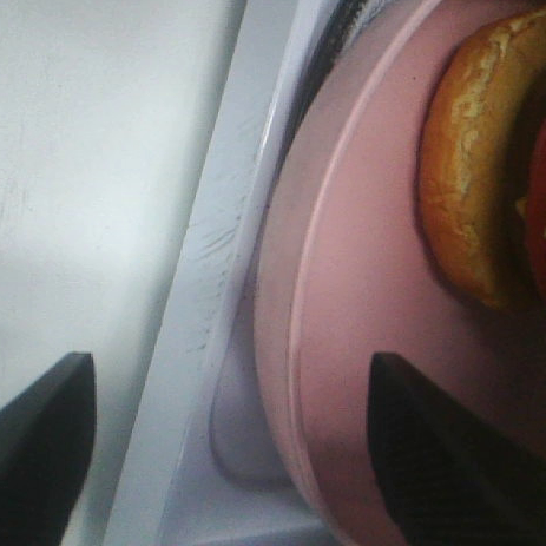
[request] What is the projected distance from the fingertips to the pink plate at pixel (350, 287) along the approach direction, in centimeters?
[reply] about 7.9 centimeters
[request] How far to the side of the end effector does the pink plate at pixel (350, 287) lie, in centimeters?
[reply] right 4.1 centimeters
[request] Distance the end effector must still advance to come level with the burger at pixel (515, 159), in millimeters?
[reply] about 91 millimeters
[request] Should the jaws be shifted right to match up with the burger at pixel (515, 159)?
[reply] yep
